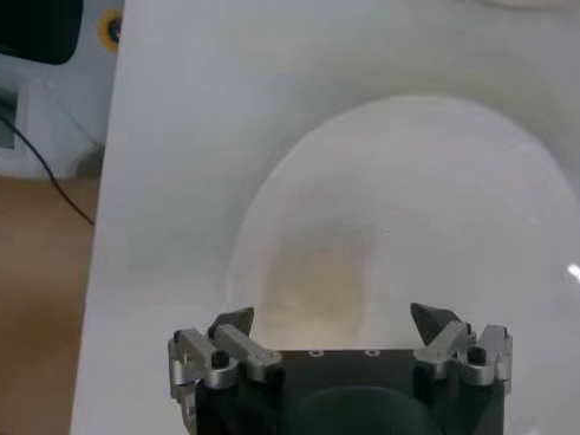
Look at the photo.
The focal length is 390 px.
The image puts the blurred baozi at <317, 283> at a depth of 304 mm.
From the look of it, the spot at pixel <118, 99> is 291 mm from the camera.
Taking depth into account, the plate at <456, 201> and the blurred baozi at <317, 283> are 134 mm apart.
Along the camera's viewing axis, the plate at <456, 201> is 315 mm out.
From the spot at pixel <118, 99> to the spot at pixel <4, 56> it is 612 mm.
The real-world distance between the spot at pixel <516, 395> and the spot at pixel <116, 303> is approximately 336 mm.
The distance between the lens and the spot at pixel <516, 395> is 318 mm.
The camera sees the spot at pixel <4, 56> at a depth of 726 mm.
